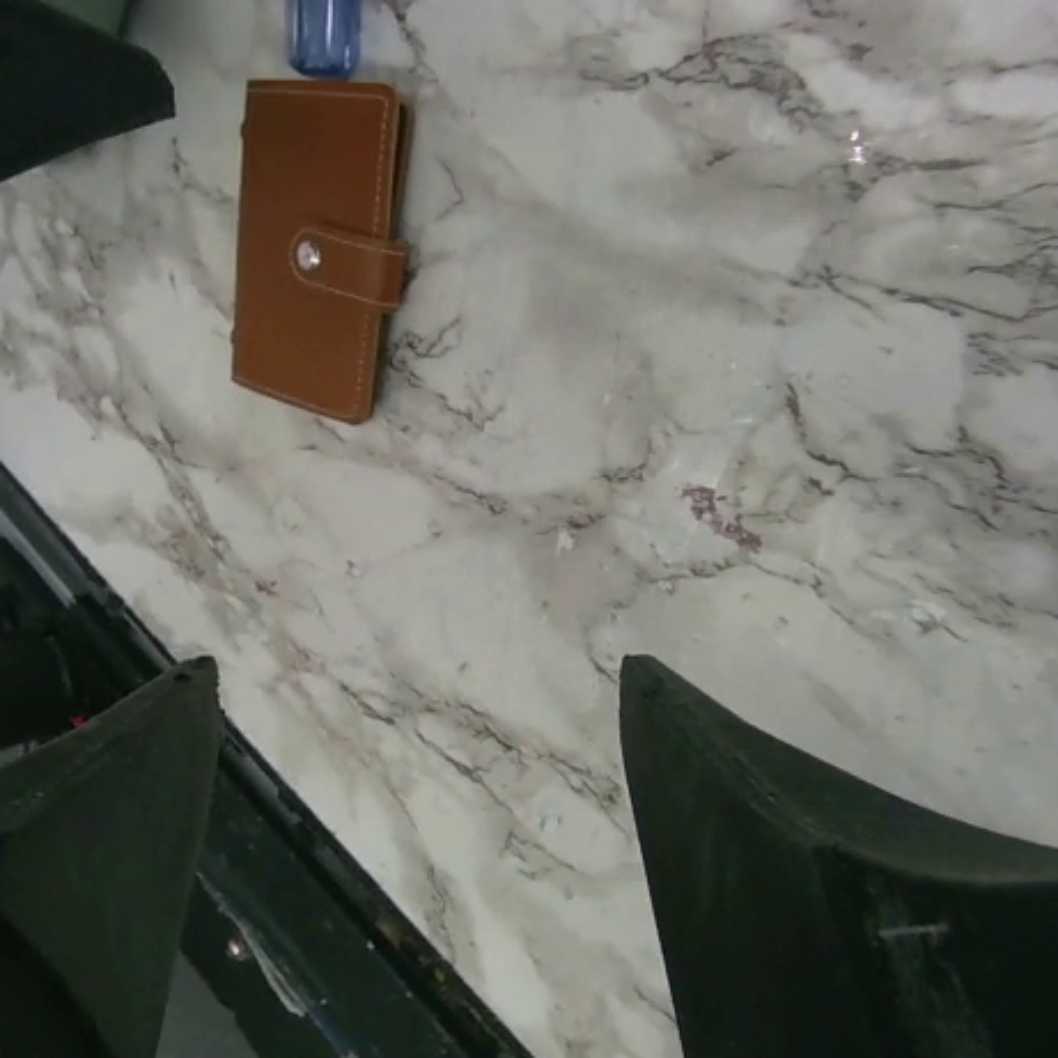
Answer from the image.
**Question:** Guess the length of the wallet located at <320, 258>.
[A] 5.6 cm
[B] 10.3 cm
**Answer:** [B]

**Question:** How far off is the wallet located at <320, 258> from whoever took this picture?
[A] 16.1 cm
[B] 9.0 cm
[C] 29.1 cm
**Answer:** [C]

